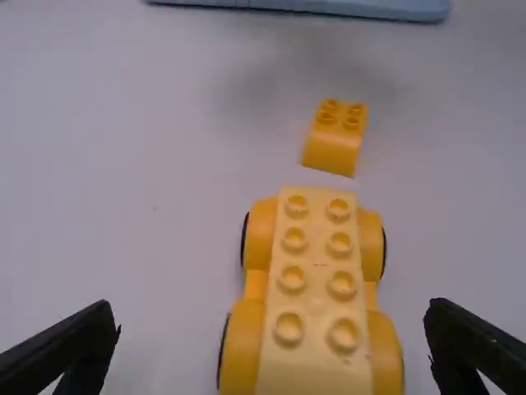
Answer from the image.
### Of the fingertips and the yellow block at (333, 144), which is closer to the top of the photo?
the yellow block at (333, 144)

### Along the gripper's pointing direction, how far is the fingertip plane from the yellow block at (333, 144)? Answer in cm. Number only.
11.7

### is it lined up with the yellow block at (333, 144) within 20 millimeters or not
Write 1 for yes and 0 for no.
0

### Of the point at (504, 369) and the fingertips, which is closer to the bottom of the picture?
the point at (504, 369)

